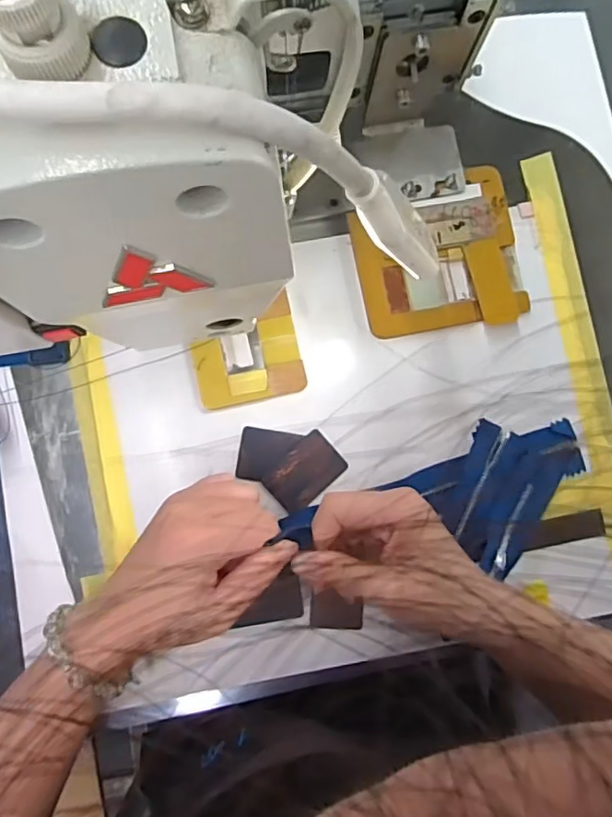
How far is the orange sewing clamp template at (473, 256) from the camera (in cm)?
39.8
